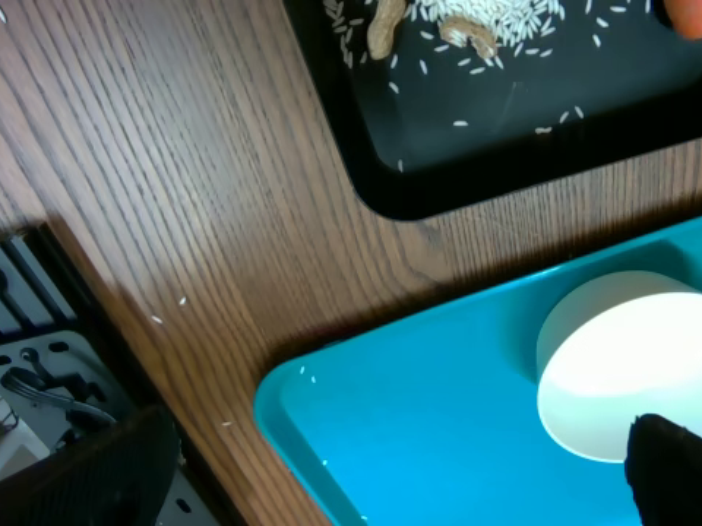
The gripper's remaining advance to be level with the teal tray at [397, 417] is 0.18 m.
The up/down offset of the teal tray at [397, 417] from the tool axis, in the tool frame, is 0.17 m down.
